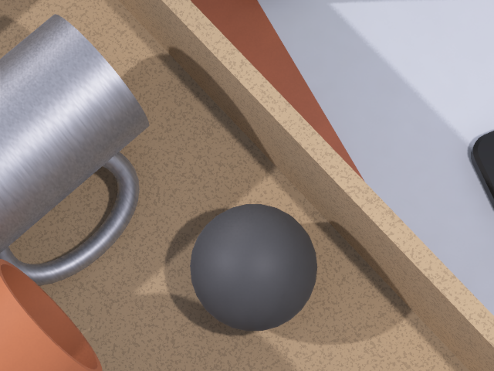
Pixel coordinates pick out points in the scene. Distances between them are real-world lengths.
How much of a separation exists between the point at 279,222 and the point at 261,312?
40 mm

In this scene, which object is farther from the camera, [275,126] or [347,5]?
[347,5]

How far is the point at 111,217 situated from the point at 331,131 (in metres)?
0.114

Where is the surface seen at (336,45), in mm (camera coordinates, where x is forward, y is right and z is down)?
(727, 44, -68)

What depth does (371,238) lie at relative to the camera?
2.134ft

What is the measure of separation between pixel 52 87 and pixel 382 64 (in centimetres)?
17.4

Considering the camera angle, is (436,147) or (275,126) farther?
(436,147)

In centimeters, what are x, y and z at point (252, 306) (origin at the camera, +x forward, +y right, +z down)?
(64.2, 0.2, 5.2)

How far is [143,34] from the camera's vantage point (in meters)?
0.726

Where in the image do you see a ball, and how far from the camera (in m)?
[253,267], 0.637 m

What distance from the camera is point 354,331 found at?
0.686m

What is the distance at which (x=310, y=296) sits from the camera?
69.0cm

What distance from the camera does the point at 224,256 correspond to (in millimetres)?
641

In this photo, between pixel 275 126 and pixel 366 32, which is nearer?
pixel 275 126

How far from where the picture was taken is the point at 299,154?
64.8cm

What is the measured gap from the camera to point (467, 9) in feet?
2.400

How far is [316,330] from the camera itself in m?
0.686

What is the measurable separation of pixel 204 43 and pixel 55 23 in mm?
66
